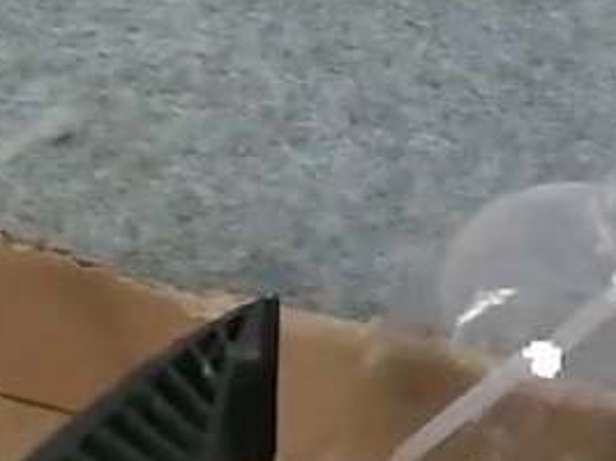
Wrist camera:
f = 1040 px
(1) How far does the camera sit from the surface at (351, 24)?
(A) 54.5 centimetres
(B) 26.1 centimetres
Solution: B
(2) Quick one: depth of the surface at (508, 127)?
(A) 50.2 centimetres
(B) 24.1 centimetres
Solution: B
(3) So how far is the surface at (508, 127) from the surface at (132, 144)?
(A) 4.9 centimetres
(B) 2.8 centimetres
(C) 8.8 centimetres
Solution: C
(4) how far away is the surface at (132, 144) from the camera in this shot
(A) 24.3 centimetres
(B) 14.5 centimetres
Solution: A
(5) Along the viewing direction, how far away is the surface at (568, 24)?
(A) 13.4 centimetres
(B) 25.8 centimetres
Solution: B
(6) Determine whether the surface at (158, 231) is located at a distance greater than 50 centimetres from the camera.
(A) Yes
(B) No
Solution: B
